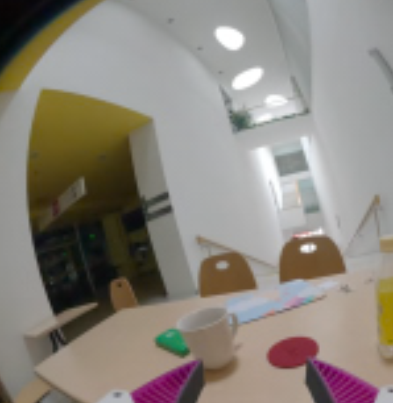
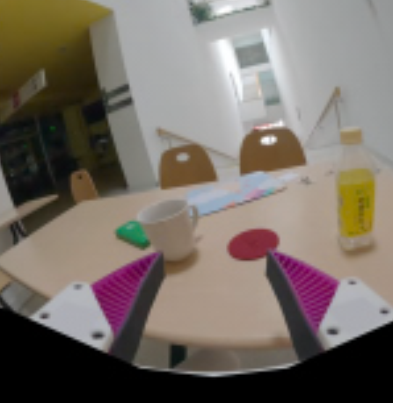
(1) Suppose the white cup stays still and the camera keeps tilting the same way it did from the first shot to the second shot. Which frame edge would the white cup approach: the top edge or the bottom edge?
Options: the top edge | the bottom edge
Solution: the top edge
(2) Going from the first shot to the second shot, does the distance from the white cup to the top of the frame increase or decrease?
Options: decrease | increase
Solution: decrease
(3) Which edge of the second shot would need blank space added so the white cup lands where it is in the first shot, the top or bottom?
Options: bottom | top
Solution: top
